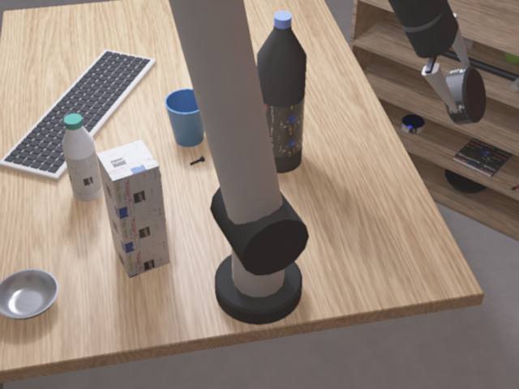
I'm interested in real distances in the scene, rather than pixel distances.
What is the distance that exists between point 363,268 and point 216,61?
1.763ft

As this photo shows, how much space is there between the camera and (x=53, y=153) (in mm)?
1441

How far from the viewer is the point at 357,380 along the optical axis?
2.176 metres

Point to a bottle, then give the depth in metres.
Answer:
(81,160), 1.300 metres

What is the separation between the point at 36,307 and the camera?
1.179m

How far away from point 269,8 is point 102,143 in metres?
0.647

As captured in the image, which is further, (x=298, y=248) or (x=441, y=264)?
(x=441, y=264)

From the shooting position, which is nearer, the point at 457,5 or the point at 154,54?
the point at 154,54

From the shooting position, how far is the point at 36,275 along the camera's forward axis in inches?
47.60

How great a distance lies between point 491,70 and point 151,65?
1.234 metres

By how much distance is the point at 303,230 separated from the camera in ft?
3.501

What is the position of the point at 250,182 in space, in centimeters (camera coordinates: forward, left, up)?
(98.4, 1.1, 1.6)

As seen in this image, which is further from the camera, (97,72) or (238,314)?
(97,72)

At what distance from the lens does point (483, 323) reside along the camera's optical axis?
2329 mm

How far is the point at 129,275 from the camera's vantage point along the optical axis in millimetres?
1225

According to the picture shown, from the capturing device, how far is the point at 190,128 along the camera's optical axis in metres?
1.443

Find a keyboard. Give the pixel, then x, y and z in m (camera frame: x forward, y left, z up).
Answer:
[84,100], at (1.575, 0.369, 0.200)

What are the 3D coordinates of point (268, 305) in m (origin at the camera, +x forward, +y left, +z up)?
(1.143, -0.013, -0.171)

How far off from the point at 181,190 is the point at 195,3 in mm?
638
